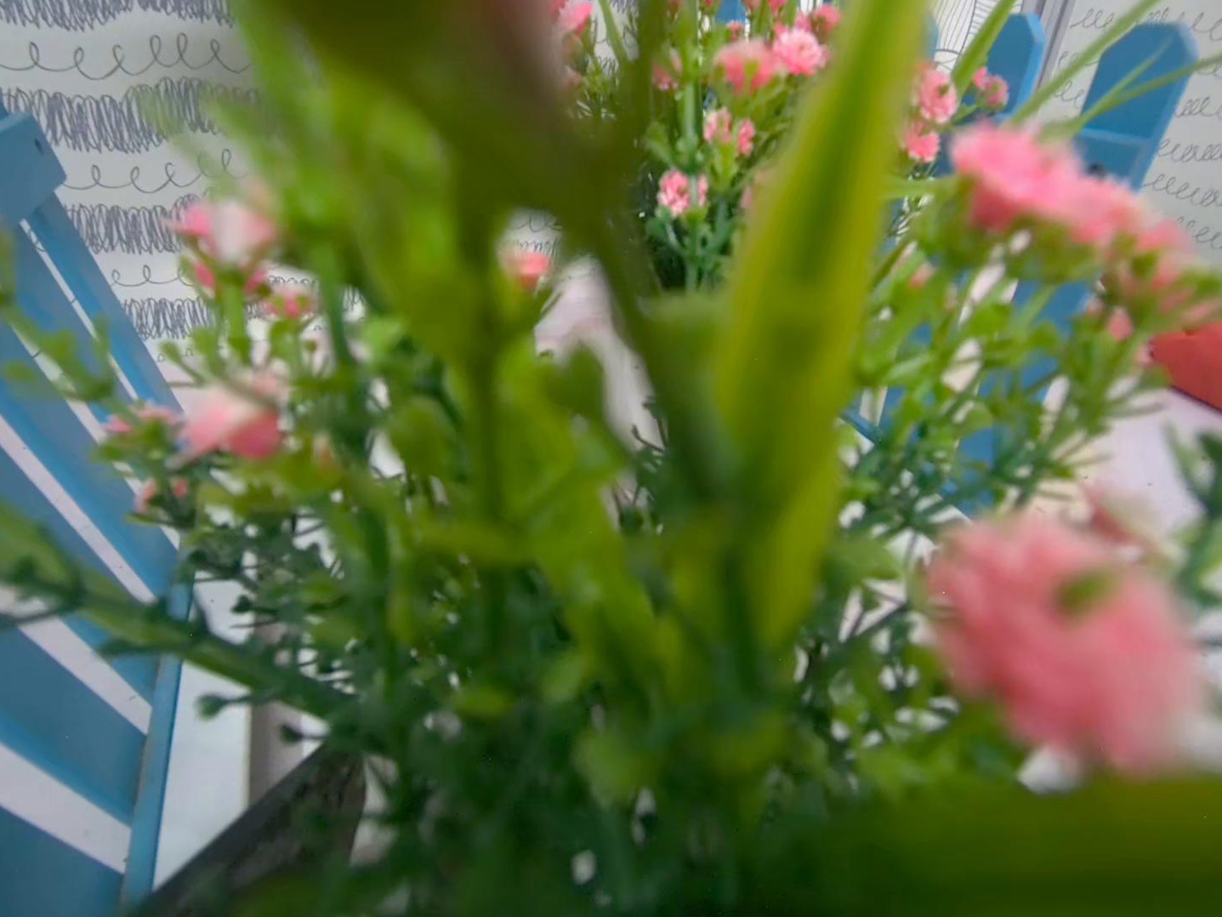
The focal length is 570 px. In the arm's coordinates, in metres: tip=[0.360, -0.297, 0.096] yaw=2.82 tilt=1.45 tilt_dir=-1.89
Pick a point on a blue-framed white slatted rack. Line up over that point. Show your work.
Blue-framed white slatted rack: at (7, 865)
Where the gripper would land: (648, 763)
Error right in the image ≈ -0.130 m
Error up in the image ≈ 0.000 m
Image right, in the arm's axes = (cos(yaw), sin(yaw)) = (cos(2.82), sin(2.82)) = (-0.949, 0.316)
Image up, in the arm's axes = (-sin(yaw), cos(yaw)) = (-0.316, -0.949)
Move = error right * image right + error up * image up = -0.130 * (-0.949, 0.316) + 0.000 * (-0.316, -0.949) = (0.123, -0.041) m
Goal = tip + move = (0.360, -0.297) + (0.123, -0.041) = (0.483, -0.338) m
Length of the move = sqrt(0.123^2 + (-0.041)^2) = 0.130 m
Already lined up (within 0.02 m)? 0.130 >= 0.02, so no
